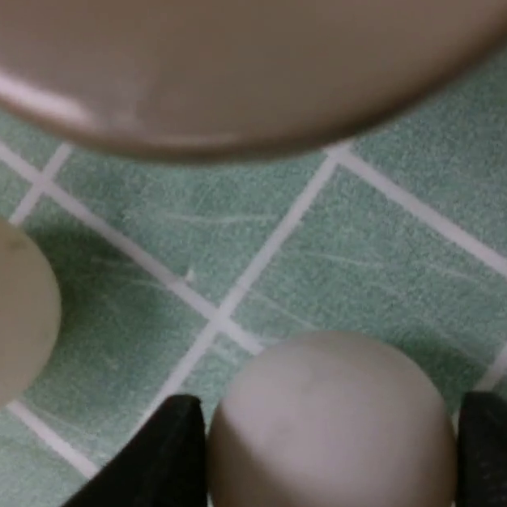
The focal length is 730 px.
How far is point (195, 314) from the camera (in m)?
0.144
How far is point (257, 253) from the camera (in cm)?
14.3
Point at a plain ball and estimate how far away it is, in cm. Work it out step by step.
Position in the image: (331, 437)
Edge pixels: (209, 434), (453, 434)
Apparent size = 453 − 209 = 244 px
Actual size ≈ 3.6 cm
Distance = focal length × actual size ÷ apparent size = 730 × 3.6 ÷ 244 = 10.8 cm
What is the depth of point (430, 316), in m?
0.136
